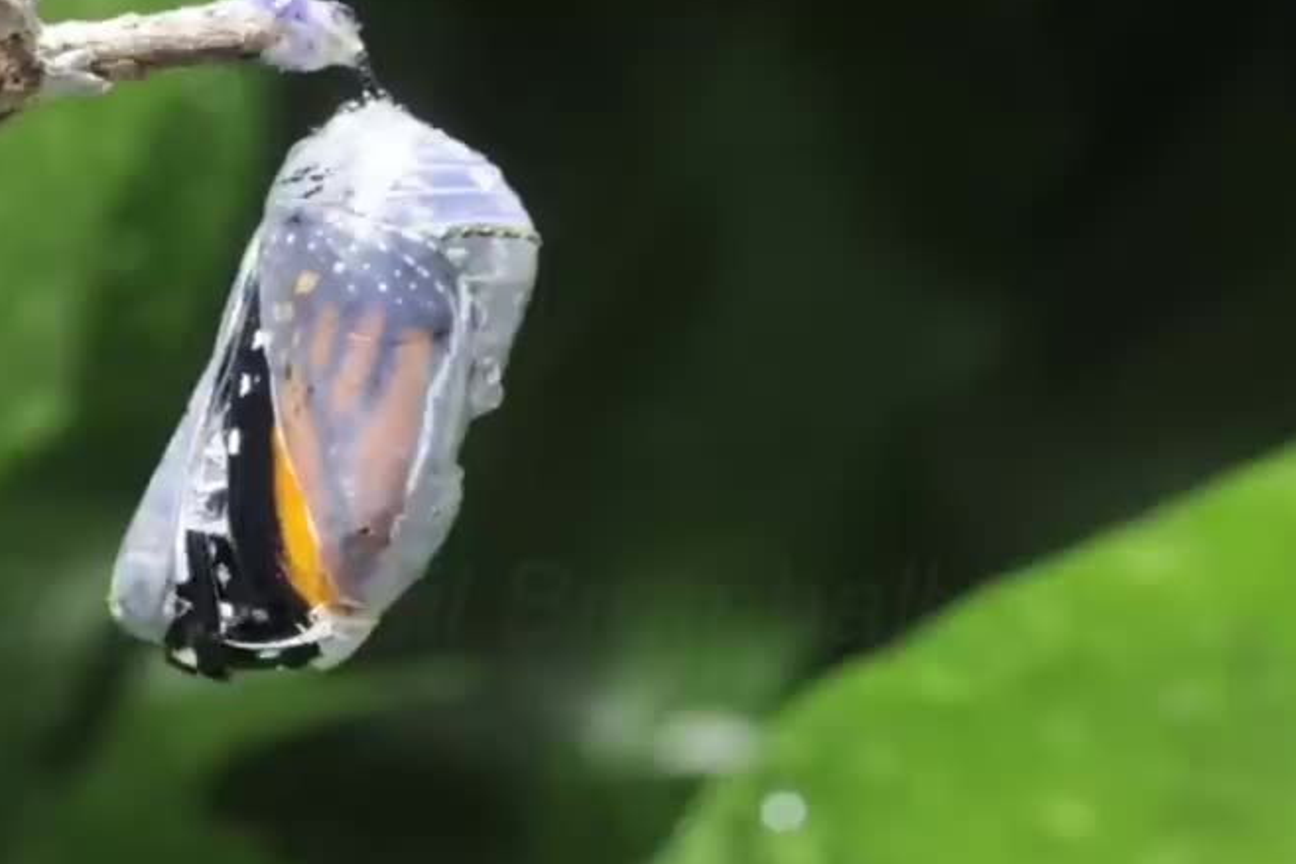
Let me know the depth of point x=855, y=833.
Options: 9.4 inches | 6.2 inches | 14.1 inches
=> 6.2 inches
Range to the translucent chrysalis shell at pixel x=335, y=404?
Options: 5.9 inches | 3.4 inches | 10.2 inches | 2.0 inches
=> 5.9 inches
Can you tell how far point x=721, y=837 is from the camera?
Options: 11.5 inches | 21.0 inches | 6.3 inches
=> 6.3 inches
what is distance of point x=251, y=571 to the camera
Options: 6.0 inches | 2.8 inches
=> 6.0 inches
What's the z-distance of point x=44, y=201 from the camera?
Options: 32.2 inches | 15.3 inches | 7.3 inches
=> 7.3 inches
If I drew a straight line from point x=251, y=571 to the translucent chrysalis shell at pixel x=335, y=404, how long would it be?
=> 0.3 inches
